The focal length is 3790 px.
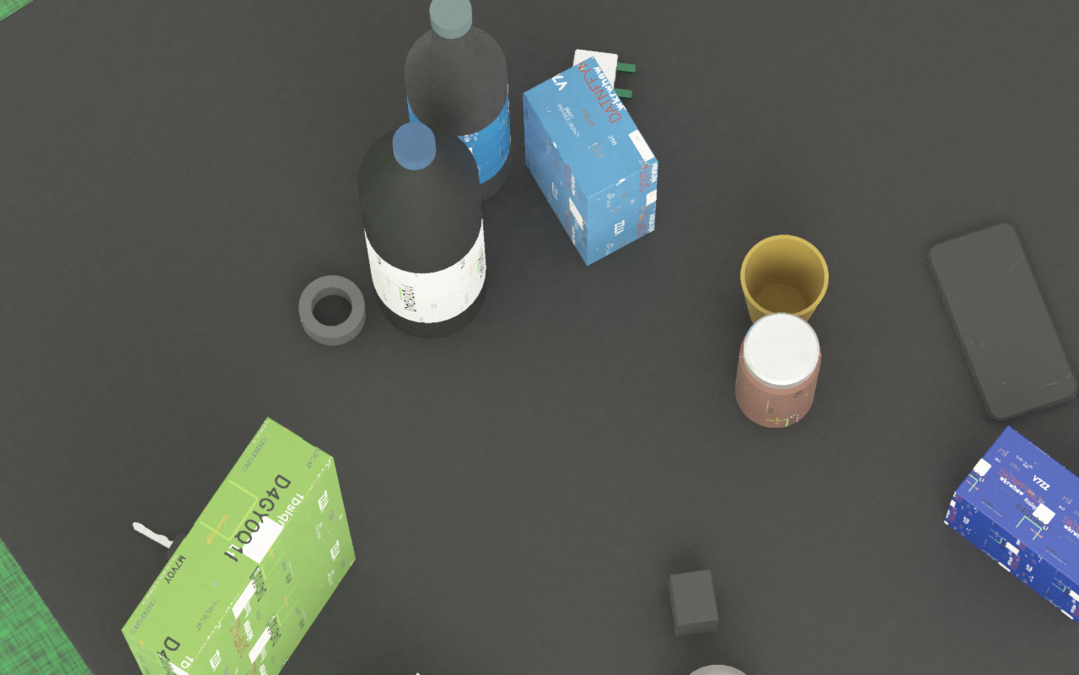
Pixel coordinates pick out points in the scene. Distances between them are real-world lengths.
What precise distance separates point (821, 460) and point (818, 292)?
131 mm

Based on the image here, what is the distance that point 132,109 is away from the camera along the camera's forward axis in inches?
118.09

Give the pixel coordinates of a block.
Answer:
(693, 602)

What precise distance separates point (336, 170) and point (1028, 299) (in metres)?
0.551

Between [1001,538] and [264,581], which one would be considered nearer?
[264,581]

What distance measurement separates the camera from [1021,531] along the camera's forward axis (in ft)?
9.169

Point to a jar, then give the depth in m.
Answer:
(777, 370), 2.810 m

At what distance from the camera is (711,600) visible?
283.4 centimetres

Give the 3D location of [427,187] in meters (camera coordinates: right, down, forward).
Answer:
(-0.079, -0.106, 2.685)

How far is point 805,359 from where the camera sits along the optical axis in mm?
2812

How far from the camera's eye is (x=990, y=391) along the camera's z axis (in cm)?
291.1

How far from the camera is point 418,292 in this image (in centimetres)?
283.2

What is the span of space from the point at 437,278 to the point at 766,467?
12.00 inches

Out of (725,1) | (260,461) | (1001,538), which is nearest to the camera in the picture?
(260,461)

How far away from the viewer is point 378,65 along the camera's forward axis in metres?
3.009

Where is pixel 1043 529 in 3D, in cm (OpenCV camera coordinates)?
(37.2, 14.2, 279.5)

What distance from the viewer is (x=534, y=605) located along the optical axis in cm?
287.1

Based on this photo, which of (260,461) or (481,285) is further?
(481,285)

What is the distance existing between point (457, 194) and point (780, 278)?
342 millimetres
